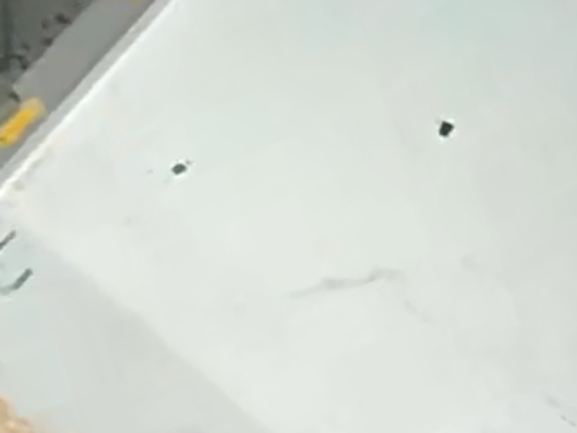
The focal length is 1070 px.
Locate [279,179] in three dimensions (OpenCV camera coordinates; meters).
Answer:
(-0.008, -0.033, 0.970)

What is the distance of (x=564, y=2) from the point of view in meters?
1.071

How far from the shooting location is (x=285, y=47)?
1047mm

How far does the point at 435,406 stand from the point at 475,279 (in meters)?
0.127

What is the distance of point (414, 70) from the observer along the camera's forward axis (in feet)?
3.400

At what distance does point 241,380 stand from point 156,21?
1.231 ft

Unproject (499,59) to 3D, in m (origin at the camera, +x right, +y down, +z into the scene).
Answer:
(0.200, -0.147, 1.036)

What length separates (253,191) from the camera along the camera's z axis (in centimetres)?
95.9

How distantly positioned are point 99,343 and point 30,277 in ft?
0.266

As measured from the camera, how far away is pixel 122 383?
0.857 meters

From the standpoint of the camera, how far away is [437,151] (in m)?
0.986

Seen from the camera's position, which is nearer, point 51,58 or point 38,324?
point 38,324

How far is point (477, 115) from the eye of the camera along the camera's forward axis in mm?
1002

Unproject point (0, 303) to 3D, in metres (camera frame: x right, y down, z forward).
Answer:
(-0.238, 0.072, 0.873)

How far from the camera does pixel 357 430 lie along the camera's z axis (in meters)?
0.835

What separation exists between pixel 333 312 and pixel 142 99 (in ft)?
0.872

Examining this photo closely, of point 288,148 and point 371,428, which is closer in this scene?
point 371,428

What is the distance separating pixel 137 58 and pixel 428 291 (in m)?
0.344

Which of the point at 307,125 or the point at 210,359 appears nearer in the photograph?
the point at 210,359

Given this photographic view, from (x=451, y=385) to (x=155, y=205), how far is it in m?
0.297

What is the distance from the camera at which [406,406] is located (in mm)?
850
